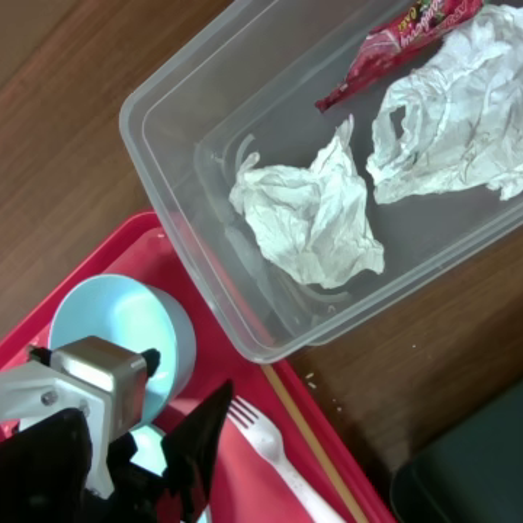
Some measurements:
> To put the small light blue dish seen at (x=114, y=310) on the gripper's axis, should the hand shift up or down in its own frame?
Down.
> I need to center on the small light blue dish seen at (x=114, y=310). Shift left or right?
Left.
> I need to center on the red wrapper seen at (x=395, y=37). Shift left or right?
Right.
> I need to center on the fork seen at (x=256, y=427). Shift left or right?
Left.
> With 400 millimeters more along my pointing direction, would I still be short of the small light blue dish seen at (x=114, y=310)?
No.
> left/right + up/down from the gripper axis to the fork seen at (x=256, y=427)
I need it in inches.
2 inches to the left, then 8 inches down.
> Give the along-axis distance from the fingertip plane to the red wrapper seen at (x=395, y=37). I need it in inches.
11 inches.
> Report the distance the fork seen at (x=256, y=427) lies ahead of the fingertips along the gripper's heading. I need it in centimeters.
20 centimeters.
